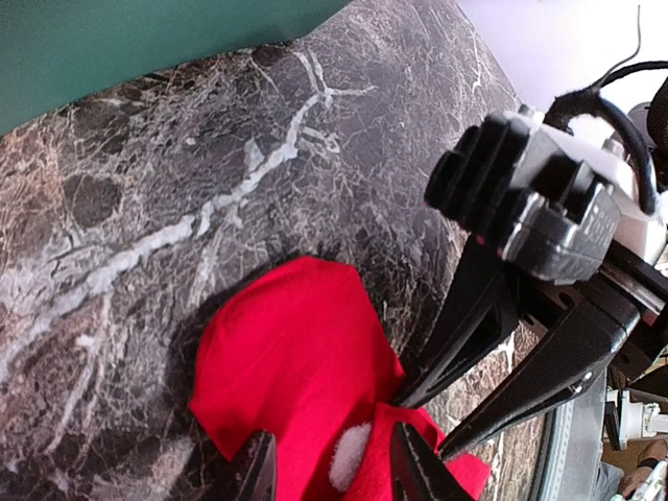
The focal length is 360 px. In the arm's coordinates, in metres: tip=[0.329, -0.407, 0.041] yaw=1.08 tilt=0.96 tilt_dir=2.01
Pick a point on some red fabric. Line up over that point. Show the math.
Red fabric: at (297, 364)
Going straight down, the gripper lands at: (290, 428)
Error right in the picture: about 0.003 m
Error up in the picture: about 0.021 m
Picture right, in the arm's axes = (cos(yaw), sin(yaw)) = (cos(1.08), sin(1.08)) = (0.471, 0.882)
Picture up, in the arm's axes = (-sin(yaw), cos(yaw)) = (-0.882, 0.471)
Move = error right * picture right + error up * picture up = 0.003 * (0.471, 0.882) + 0.021 * (-0.882, 0.471) = (-0.017, 0.013) m
Goal = tip + move = (0.329, -0.407) + (-0.017, 0.013) = (0.312, -0.394) m
Length of the move = sqrt((-0.017)^2 + 0.013^2) = 0.021 m
Lined up already (within 0.02 m)? 0.021 >= 0.02, so no
